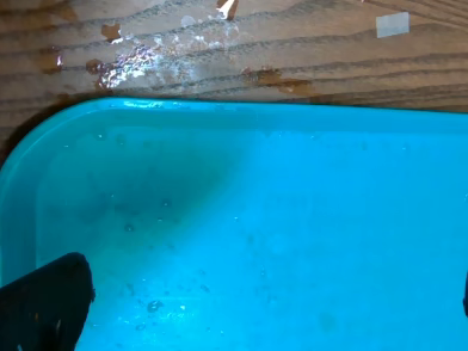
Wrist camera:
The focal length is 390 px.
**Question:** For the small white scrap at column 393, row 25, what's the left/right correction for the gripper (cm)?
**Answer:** Right: 6.9 cm.

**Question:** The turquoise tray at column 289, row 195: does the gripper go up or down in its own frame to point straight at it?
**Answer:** Down.

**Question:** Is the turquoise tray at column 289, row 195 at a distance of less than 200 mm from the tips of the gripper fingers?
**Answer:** Yes.

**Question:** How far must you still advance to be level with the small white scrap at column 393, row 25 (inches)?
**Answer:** 6.6 in.

